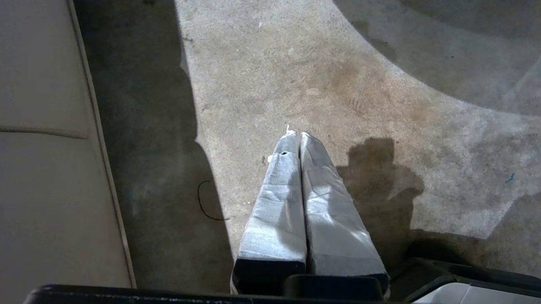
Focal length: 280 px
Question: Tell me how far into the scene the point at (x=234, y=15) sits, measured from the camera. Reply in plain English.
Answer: The point at (x=234, y=15) sits 58.7 cm from the camera.

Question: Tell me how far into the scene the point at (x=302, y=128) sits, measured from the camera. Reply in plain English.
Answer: The point at (x=302, y=128) sits 58.7 cm from the camera.

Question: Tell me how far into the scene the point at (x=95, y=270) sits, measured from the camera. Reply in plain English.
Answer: The point at (x=95, y=270) sits 33.9 cm from the camera.

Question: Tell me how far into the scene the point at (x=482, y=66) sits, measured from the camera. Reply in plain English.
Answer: The point at (x=482, y=66) sits 59.5 cm from the camera.

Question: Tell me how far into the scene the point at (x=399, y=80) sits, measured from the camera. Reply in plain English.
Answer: The point at (x=399, y=80) sits 59.2 cm from the camera.

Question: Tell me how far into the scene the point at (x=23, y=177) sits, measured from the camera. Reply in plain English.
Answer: The point at (x=23, y=177) sits 26.9 cm from the camera.

